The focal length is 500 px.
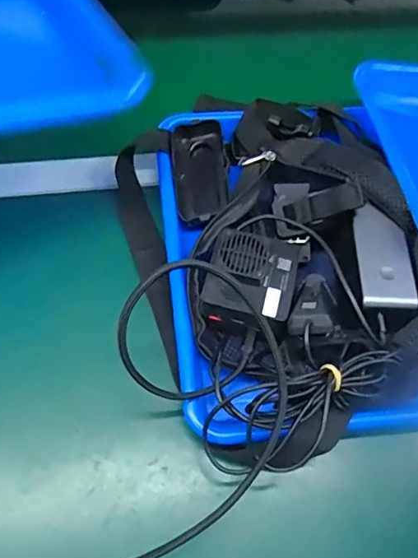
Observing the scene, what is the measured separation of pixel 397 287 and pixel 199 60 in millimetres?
446

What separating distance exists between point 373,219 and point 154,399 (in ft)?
0.797

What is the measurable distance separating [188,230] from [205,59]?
0.332 m

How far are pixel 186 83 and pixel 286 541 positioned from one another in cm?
57.2

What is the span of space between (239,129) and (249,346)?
9.25 inches

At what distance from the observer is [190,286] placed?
422mm

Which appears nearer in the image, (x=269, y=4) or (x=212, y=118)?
(x=212, y=118)

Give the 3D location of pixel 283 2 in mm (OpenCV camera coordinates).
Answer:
(115, -426, 796)

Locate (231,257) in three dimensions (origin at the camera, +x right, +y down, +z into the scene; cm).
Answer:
(1.8, -1.7, 40.7)

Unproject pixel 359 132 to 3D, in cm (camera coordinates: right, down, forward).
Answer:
(15.3, -14.9, 52.1)

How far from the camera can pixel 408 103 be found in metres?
0.554

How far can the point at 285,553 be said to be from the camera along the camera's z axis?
0.376m

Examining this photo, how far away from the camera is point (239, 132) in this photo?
1.688 feet

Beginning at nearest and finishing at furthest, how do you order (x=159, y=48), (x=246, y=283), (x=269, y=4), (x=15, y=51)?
(x=246, y=283) → (x=15, y=51) → (x=159, y=48) → (x=269, y=4)

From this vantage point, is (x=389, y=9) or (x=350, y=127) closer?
(x=350, y=127)

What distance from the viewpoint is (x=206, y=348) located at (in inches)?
16.57

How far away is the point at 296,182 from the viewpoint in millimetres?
478

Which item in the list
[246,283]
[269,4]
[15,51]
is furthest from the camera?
[269,4]

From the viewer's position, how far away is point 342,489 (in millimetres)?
406

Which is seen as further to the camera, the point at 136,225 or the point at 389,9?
the point at 389,9

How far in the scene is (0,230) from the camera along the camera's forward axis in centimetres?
49.2

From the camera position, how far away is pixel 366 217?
1.429ft
